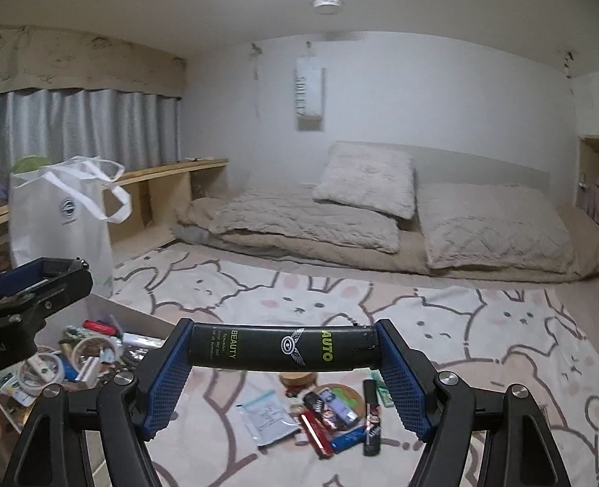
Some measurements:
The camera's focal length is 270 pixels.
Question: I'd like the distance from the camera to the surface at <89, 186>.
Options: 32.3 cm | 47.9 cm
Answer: 47.9 cm

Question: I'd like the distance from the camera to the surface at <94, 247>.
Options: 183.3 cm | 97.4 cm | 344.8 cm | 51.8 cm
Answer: 51.8 cm

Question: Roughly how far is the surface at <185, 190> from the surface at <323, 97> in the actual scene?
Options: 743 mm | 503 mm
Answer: 743 mm

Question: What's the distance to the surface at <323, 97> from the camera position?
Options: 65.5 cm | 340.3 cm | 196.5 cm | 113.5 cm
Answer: 113.5 cm

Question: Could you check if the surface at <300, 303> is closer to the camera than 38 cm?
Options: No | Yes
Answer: No

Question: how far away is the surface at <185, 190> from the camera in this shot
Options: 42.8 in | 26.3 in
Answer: 42.8 in

